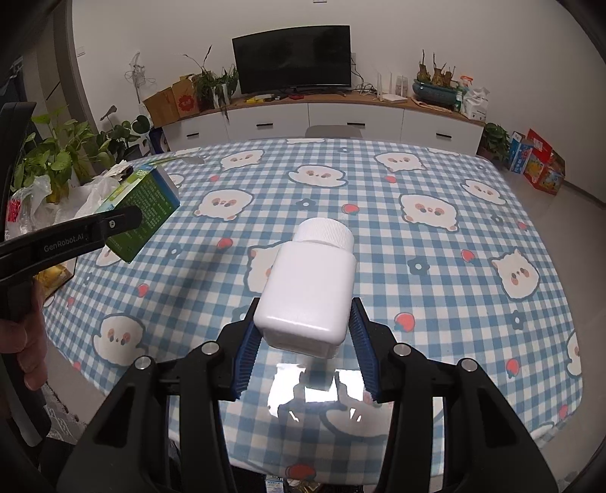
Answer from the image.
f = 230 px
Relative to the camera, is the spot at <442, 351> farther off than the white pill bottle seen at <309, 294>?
yes
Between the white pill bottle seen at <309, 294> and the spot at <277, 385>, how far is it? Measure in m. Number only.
0.150
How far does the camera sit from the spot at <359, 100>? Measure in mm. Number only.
1144
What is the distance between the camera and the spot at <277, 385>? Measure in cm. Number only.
19.2
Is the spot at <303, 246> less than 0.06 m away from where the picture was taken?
no
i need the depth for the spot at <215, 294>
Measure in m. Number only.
0.262
